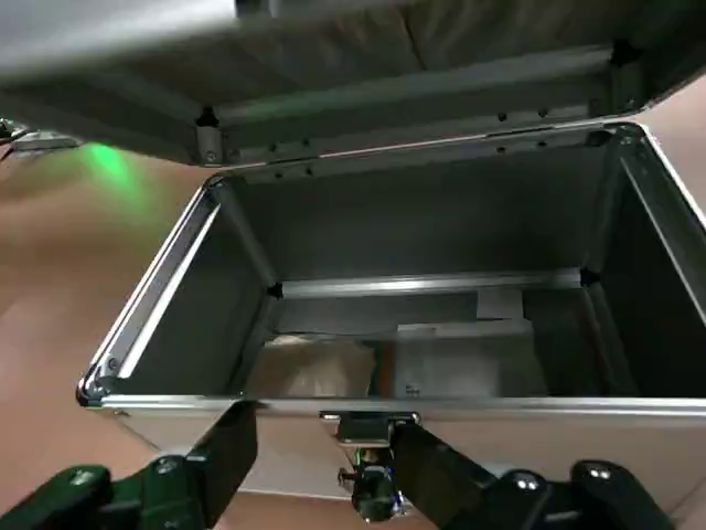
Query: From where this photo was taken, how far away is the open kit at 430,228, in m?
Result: I'd say 0.283 m.
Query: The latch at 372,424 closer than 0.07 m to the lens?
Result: No
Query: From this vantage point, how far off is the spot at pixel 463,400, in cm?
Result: Approximately 13.8 cm.
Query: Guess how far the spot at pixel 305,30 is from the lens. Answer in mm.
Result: It's 185 mm away.
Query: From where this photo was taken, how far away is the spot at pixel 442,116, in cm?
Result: Roughly 24.0 cm from the viewpoint.
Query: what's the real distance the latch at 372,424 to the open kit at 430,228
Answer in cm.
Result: Best guess: 17.0 cm.
